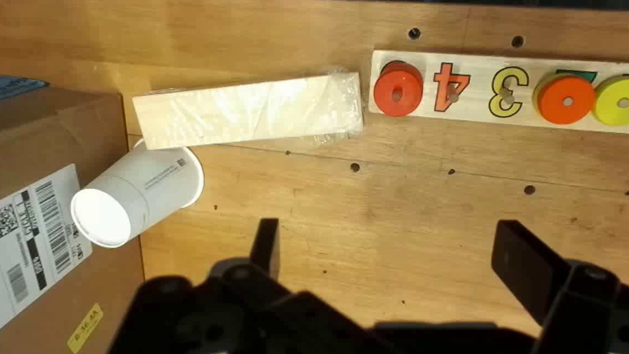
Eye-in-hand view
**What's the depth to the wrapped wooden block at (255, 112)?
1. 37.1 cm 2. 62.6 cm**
1. 37.1 cm

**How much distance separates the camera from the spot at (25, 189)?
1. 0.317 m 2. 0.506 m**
1. 0.317 m

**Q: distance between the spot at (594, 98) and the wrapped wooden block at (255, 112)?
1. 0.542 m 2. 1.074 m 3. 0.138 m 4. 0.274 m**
4. 0.274 m

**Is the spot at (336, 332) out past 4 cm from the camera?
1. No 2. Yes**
2. Yes

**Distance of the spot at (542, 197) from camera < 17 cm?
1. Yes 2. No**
2. No

